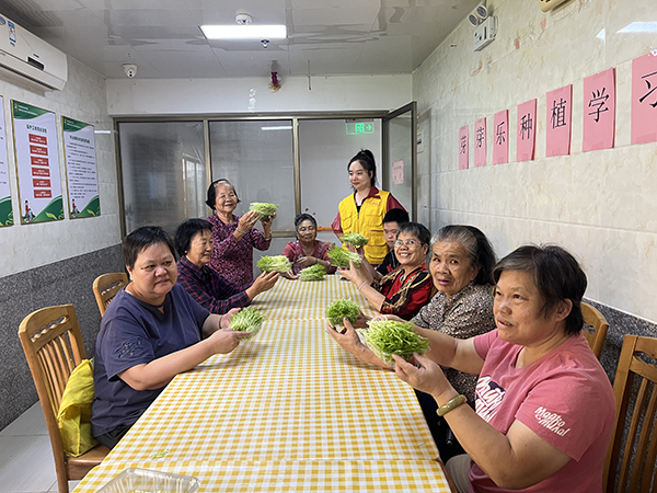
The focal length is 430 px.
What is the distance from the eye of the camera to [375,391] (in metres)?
1.46

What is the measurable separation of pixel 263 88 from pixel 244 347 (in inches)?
157

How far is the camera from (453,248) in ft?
6.24

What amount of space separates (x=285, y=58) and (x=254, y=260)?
2427 mm

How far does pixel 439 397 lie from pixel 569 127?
5.48 feet

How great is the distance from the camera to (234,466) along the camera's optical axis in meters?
1.06

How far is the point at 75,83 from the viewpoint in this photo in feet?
14.2

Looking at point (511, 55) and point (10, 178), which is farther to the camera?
point (10, 178)

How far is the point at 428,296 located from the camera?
7.55 feet

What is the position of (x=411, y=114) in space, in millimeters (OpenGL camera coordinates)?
(859, 1371, -4512)

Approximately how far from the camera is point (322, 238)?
596 cm

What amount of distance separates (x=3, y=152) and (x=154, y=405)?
9.26 feet

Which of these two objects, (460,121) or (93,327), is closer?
(460,121)

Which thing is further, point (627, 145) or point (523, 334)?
point (627, 145)

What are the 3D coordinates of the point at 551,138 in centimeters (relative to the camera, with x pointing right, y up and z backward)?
(118, 57, -229)

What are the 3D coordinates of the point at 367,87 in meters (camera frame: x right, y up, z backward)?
(0.46, 1.90, -5.18)

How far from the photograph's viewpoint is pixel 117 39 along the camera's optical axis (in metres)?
3.73

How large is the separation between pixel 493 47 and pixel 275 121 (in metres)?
2.99

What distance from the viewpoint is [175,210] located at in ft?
17.8

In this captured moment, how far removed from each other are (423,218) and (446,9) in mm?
2198

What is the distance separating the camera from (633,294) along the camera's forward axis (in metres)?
1.75

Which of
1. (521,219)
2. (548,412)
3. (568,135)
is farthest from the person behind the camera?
(521,219)

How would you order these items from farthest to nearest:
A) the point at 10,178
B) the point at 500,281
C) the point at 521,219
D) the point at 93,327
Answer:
the point at 93,327 → the point at 10,178 → the point at 521,219 → the point at 500,281
